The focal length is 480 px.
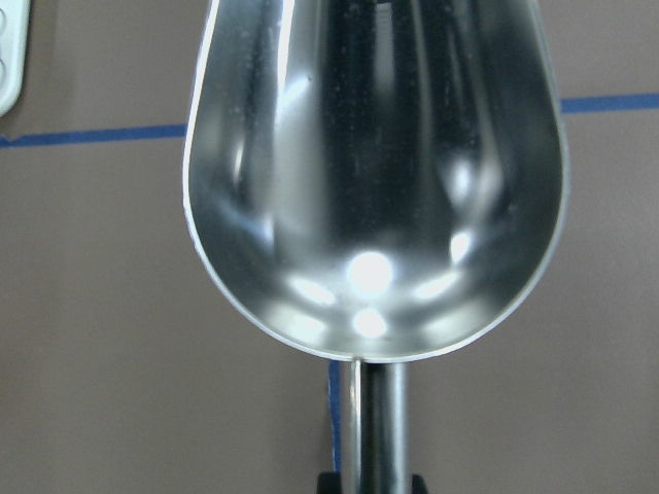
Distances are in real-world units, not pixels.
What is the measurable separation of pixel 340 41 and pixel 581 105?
0.212m

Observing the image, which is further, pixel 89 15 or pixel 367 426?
pixel 89 15

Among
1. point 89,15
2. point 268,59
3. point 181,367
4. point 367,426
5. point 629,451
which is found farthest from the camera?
point 89,15

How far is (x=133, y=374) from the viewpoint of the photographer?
335 mm

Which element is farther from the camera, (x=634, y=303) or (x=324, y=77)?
(x=634, y=303)

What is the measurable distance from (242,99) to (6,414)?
0.331 m

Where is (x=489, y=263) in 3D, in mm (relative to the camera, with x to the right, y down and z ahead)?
(52, 6, 156)

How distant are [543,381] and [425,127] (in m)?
0.201

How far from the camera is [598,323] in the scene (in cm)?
28.7

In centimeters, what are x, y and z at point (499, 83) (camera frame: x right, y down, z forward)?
(5.7, -5.5, 16.2)

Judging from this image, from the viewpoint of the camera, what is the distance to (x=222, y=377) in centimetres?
32.3

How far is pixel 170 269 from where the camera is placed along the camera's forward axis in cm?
33.9

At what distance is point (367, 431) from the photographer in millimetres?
133

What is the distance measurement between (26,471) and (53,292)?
0.129m

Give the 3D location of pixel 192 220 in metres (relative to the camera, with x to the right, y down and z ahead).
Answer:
(-0.043, -0.008, 0.147)

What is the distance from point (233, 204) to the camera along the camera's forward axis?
0.156 m

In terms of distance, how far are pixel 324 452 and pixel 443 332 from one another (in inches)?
7.64

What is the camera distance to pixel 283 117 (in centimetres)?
16.2

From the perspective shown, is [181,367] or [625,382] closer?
[625,382]

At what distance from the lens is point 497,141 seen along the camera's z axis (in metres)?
0.162

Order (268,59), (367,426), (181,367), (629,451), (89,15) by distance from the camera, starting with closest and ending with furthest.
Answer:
(367,426), (268,59), (629,451), (181,367), (89,15)

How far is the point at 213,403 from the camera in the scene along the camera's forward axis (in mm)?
322
